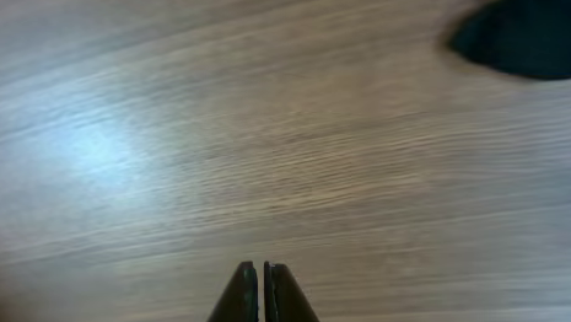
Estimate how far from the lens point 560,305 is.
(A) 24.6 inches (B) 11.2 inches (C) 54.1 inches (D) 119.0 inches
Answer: B
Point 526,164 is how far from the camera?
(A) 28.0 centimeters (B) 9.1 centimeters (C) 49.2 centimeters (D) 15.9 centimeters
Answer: A
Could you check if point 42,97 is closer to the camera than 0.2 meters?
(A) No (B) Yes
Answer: A
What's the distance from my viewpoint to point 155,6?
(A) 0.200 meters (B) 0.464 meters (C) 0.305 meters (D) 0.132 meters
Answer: C
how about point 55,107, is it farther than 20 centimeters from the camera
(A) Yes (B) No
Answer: A
